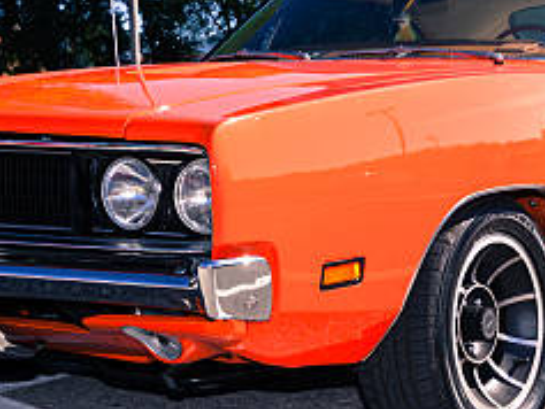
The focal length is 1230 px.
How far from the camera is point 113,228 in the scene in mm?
2912

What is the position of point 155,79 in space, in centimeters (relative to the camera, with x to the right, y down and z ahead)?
(-34, -37, 358)

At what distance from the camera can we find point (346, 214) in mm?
2898

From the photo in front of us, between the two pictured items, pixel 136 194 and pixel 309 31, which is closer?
pixel 136 194

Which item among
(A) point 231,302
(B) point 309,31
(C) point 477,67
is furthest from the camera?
(B) point 309,31

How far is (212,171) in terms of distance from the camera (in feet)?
8.74

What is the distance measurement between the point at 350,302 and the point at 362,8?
1.86 metres

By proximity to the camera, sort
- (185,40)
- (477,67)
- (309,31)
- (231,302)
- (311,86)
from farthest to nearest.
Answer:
(185,40)
(309,31)
(477,67)
(311,86)
(231,302)

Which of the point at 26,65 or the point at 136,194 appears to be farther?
the point at 26,65

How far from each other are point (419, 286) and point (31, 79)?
1.33m

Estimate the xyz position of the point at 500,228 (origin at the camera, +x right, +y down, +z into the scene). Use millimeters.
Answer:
(637, 67, 3429)

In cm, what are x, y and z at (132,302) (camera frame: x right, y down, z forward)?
(-32, 22, 277)

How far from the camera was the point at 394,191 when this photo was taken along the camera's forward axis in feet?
9.88

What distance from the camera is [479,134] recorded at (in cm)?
331

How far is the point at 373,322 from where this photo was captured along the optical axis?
120 inches

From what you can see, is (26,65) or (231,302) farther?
(26,65)

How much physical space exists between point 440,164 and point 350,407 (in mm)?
1273

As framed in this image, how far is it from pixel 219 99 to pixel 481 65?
1.19m

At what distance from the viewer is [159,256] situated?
2.77 m

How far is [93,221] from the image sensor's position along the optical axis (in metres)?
2.93

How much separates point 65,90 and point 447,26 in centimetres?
158

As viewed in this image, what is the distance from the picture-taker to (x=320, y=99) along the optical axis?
2940 mm

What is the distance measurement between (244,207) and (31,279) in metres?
0.56
